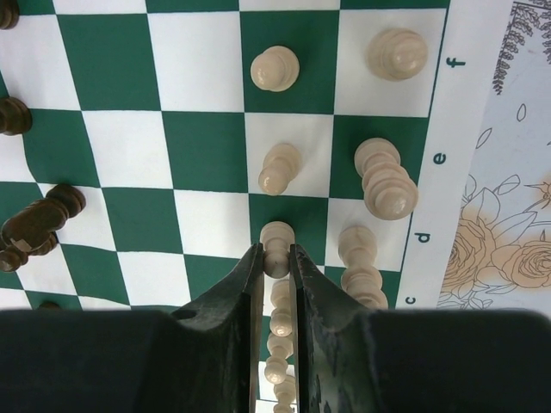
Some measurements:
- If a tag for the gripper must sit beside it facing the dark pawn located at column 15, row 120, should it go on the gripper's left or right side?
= left
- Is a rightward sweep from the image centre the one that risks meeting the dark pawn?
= no
